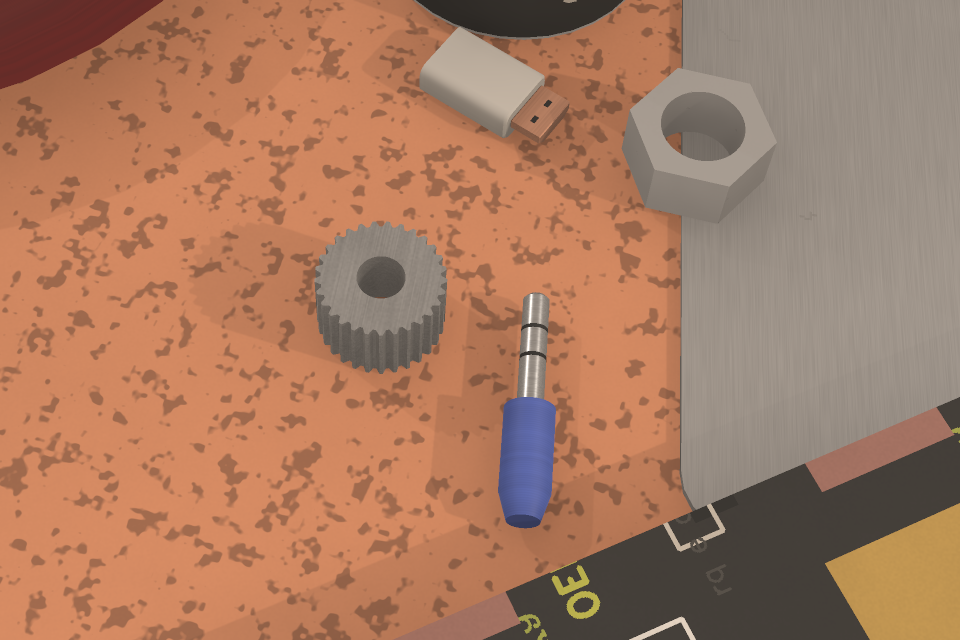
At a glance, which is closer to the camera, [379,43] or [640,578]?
[640,578]

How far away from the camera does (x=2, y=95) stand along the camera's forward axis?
1.423 feet

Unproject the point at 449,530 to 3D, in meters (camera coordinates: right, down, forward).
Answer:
(-0.007, 0.047, 0.381)

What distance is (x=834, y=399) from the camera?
0.400 m

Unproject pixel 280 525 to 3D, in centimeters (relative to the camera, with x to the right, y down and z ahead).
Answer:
(-4.5, 4.6, 38.0)

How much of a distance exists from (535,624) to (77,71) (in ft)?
0.639

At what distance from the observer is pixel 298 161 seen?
42.8cm

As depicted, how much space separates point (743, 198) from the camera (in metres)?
0.425

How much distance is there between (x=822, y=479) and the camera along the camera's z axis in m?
0.367

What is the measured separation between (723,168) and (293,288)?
0.108 m

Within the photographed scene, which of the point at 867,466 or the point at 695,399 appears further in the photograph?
the point at 695,399

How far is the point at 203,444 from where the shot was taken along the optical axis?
0.389m

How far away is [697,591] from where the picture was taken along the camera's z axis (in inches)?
13.89

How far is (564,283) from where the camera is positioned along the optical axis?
1.360 feet

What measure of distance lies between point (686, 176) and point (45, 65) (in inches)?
6.23

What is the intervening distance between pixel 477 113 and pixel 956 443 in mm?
145
